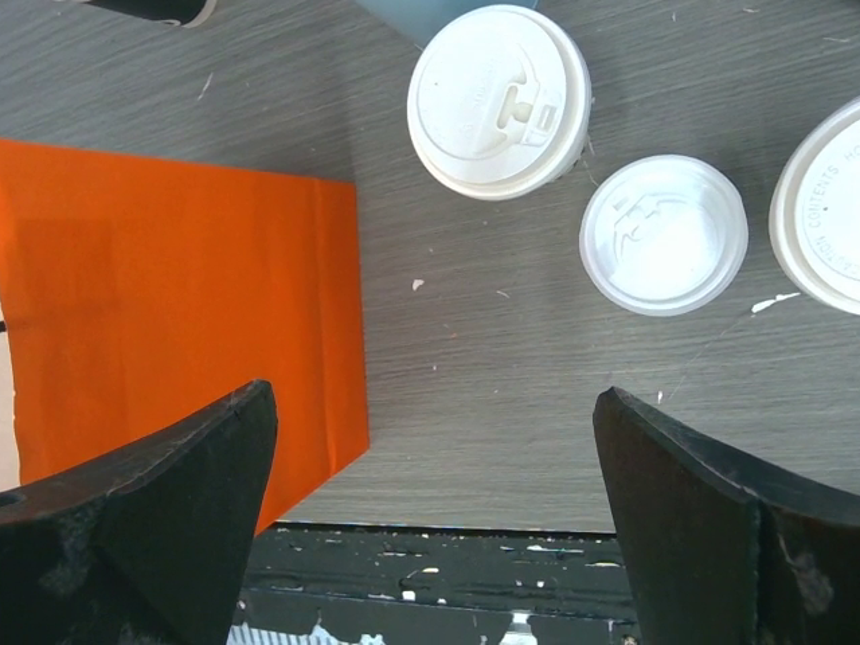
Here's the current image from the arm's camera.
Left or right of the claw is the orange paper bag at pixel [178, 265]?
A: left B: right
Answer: A
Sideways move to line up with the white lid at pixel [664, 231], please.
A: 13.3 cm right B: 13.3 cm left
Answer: A
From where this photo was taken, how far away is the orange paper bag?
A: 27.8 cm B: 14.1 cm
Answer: A
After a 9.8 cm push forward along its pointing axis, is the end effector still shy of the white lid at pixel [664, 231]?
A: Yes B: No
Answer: A
